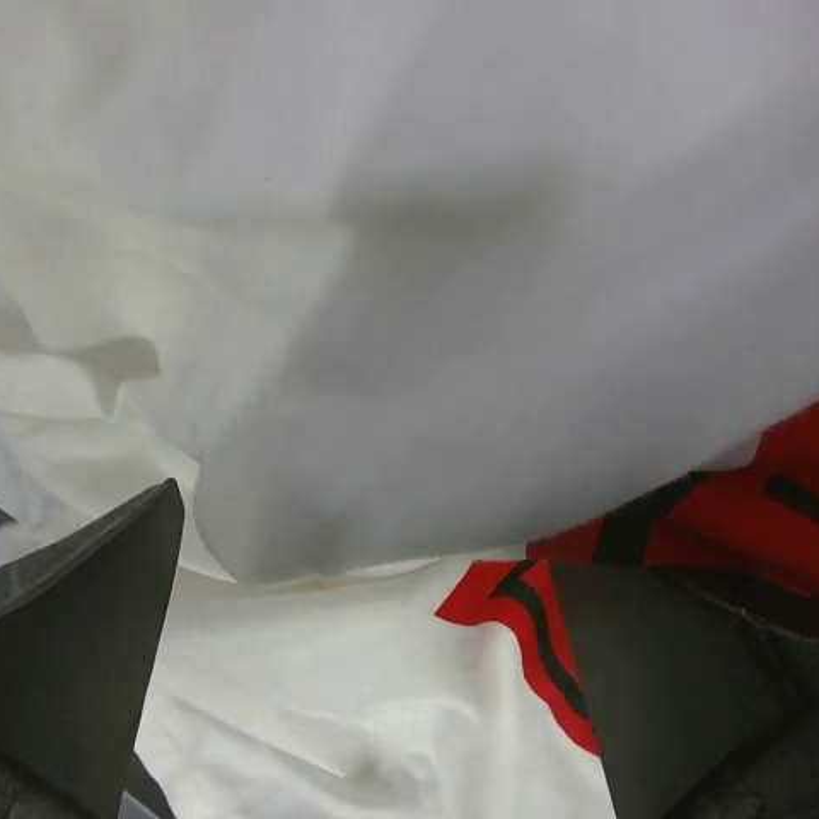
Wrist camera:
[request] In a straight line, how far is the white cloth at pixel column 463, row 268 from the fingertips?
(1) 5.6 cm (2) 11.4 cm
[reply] 1
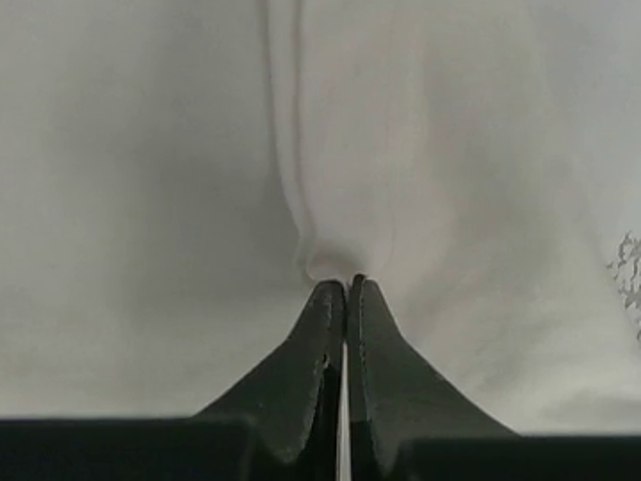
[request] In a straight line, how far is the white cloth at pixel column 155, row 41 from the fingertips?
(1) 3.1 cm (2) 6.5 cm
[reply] 2
